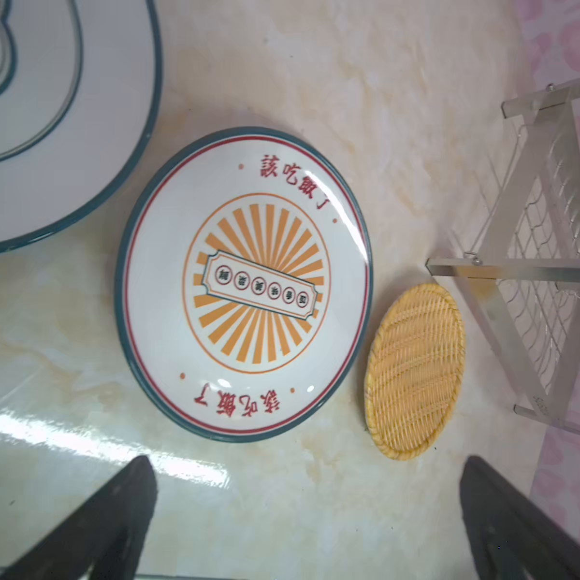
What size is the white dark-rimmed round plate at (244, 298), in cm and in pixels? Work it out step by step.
True size ~ 19.7 cm
Opposite edges: (216, 438), (271, 130)
Size in pixels = sqrt((271 - 216)**2 + (438 - 130)**2) = 313 px
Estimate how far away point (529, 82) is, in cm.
50.7
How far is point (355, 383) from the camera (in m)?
0.318
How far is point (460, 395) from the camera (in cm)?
45.0
